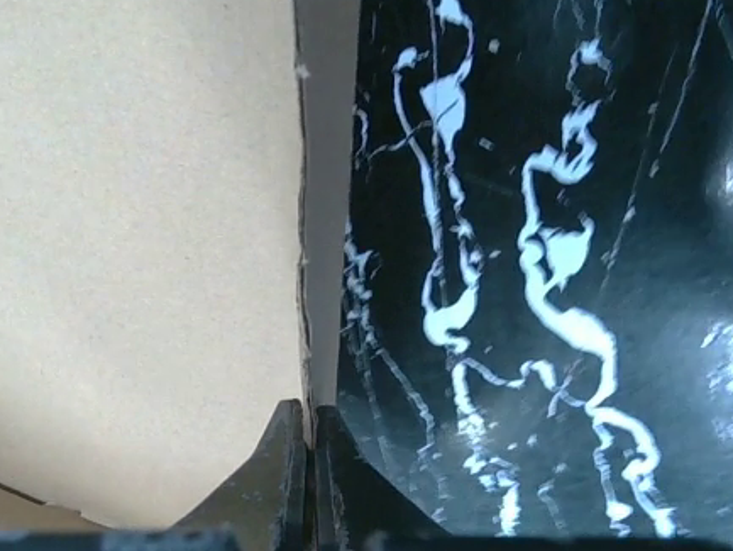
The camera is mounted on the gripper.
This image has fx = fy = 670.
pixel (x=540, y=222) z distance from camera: 8.8 inches.
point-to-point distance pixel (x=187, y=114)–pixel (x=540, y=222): 4.6 inches.
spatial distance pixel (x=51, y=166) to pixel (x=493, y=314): 6.4 inches.
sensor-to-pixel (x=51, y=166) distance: 8.9 inches.
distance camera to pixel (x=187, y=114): 7.9 inches.
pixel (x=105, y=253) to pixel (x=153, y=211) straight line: 1.2 inches.
